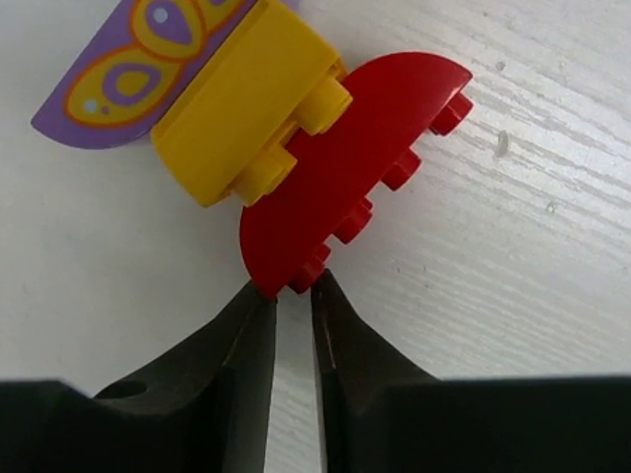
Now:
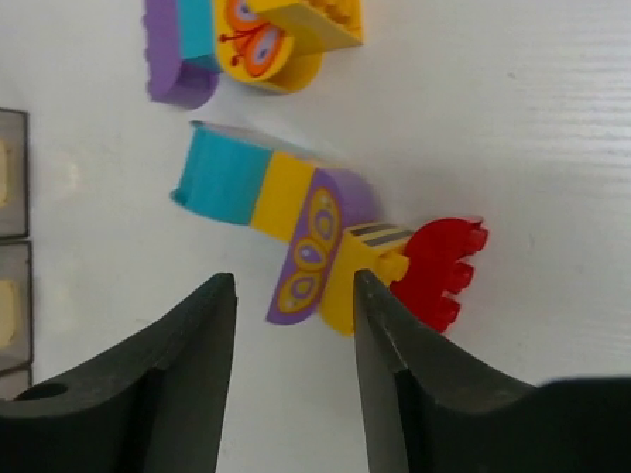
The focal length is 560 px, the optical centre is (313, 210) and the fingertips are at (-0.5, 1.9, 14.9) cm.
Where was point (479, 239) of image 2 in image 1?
[460, 111]
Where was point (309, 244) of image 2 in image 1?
[175, 1]
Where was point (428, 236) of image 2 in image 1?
[397, 71]
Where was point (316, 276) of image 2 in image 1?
[169, 69]
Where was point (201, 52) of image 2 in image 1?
out of view
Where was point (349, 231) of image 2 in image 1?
out of view
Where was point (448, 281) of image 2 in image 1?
[390, 166]
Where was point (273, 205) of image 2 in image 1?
out of view
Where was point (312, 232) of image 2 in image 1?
out of view
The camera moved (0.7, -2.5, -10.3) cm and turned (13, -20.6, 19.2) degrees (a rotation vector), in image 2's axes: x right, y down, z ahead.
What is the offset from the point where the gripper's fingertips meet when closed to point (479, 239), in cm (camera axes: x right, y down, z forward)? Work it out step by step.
Same point in image 1: (460, 111)
Lens distortion: small
Corrected for the turn = (460, 111) rotated by (-13, 20.6, -19.2) degrees = (670, 147)
Shift in x = 670 - 479 = 191 px
Pixels from centre = 670 - 313 = 357 px
Depth = (focal length × move right - pixels from centre × move ahead) / shift = (560 × 0.7 - 357 × (-10.3)) / 191 = (392 - (-3677.1)) / 191 = 4069.1 / 191 = 21.3 cm
Right of the camera = (x - centre x) × depth / focal length = (479 - 313) × 21.3 / 560 = 6.3 cm
Down from the camera = (y - centre y) × depth / focal length = (239 - 210) × 21.3 / 560 = 1.1 cm
Offset = (right, down, depth) - fingertips = (6.3, 1.1, 21.3) - (-0.5, 1.9, 14.9) = (6.8, -0.8, 6.4) cm
Between the fingers? no
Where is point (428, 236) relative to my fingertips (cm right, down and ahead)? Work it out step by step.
Same point in image 1: (397, 71)
Lens distortion: small
Corrected for the turn = (397, 71) rotated by (-13, 20.6, -19.2) degrees = (578, 135)
Shift in x = 578 - 428 = 150 px
Pixels from centre = 578 - 313 = 265 px
Depth = (focal length × move right - pixels from centre × move ahead) / shift = (560 × 0.7 - 265 × (-10.3)) / 150 = (392 - (-2729.5)) / 150 = 3121.5 / 150 = 20.8 cm
Right of the camera = (x - centre x) × depth / focal length = (428 - 313) × 20.8 / 560 = 4.3 cm
Down from the camera = (y - centre y) × depth / focal length = (236 - 210) × 20.8 / 560 = 1.0 cm
Offset = (right, down, depth) - fingertips = (4.3, 1.0, 20.8) - (-0.5, 1.9, 14.9) = (4.8, -0.9, 5.9) cm
Between the fingers? no
